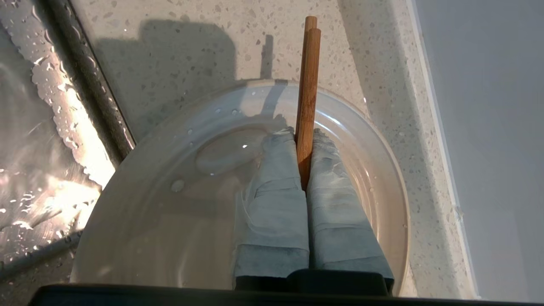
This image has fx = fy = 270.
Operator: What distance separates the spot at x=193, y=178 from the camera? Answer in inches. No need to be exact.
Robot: 6
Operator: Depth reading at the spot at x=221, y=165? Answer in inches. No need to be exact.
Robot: 6
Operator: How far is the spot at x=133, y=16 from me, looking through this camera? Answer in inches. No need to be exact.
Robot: 6
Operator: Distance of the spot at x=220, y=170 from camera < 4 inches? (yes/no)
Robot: No.
